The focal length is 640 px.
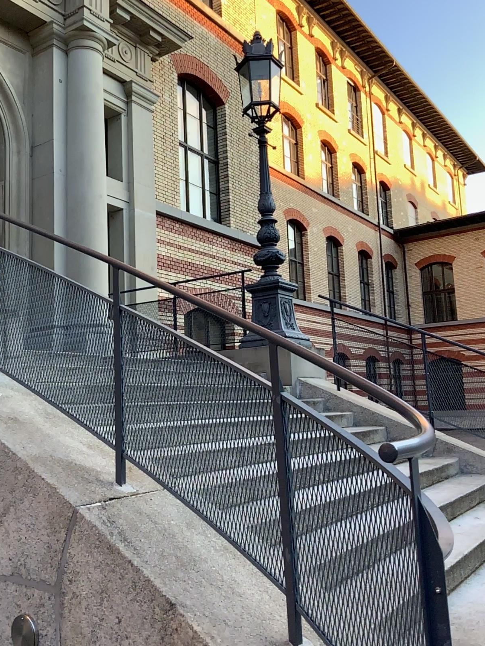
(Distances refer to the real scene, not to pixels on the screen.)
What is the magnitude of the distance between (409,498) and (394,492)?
1.37 feet

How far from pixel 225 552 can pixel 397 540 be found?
0.92 metres

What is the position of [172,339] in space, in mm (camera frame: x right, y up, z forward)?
(-291, -66, 2622)

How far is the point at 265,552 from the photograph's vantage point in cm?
220

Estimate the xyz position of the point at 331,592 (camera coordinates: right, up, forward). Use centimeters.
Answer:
(26, -80, 193)

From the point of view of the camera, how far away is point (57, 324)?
10.3ft

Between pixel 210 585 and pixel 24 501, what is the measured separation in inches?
38.6

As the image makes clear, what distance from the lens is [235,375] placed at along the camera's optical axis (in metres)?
2.35

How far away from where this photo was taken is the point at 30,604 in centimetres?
263

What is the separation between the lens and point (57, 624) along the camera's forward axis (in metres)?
2.52

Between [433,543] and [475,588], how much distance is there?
249cm

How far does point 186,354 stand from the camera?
8.34 feet

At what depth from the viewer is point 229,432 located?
2355mm

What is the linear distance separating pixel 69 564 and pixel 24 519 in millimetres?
352

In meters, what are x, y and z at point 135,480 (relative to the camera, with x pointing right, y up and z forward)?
(-0.47, -0.69, 2.79)

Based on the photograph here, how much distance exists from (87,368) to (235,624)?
1384 mm

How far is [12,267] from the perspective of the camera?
340 centimetres

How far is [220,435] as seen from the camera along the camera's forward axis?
239cm
